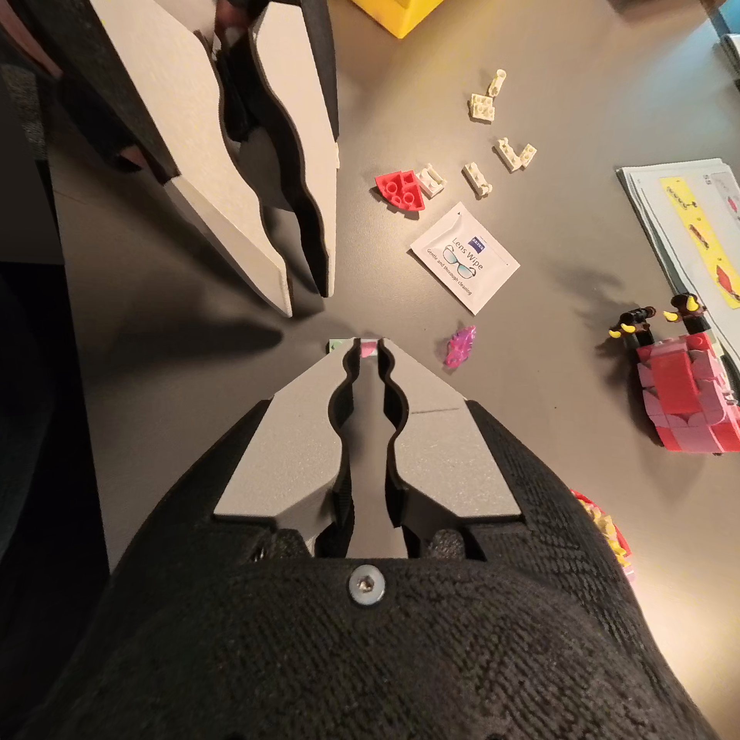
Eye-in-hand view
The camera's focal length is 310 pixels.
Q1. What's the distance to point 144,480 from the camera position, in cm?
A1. 12.8 cm

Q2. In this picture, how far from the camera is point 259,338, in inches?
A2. 5.9 in

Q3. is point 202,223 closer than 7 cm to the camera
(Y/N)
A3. N

